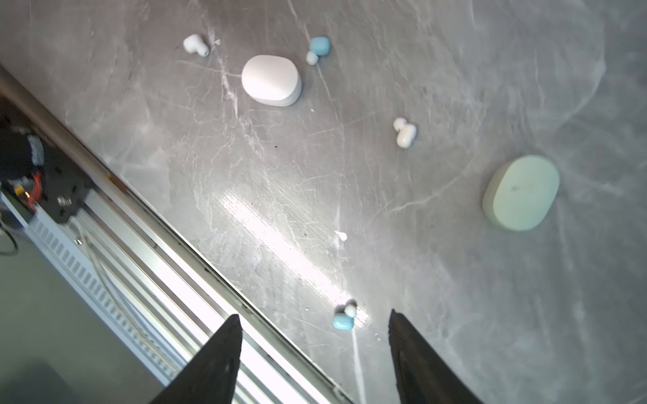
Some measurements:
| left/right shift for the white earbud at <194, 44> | 14 cm to the left |
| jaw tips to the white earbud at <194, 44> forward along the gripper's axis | 23 cm |
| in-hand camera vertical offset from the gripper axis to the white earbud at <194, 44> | 12 cm up |
